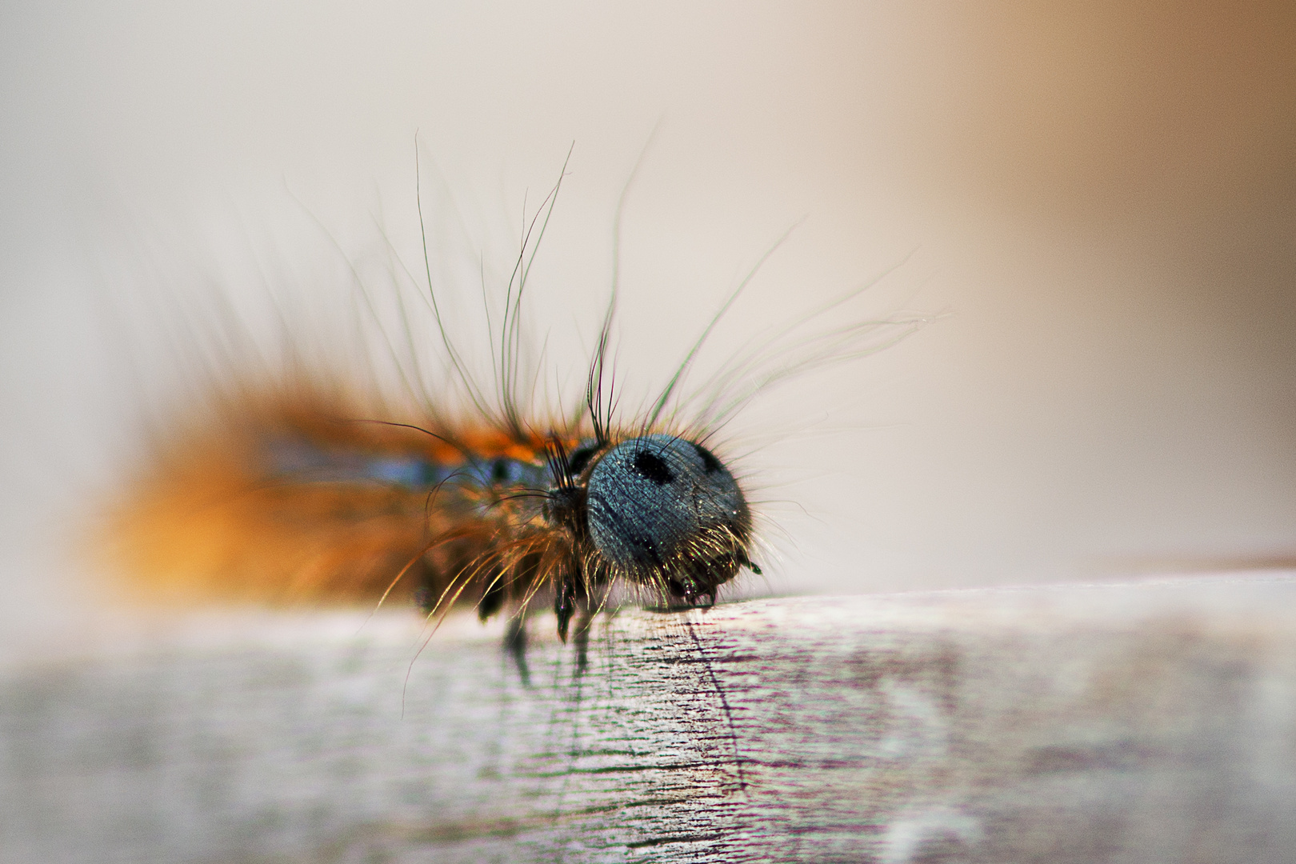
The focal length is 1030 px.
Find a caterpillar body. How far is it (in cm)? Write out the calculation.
Location: (463, 482)
Edges: (113, 521), (917, 320)
Apparent span = √((917 - 113)² + (521 - 320)²) = 829 px
Physical span ≈ 2.1 cm
Distance = focal length × physical span / apparent span = 1030 × 2.1 / 829 = 2.6 cm
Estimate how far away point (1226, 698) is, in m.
0.013
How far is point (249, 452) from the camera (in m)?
0.032
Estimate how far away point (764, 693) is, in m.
0.014
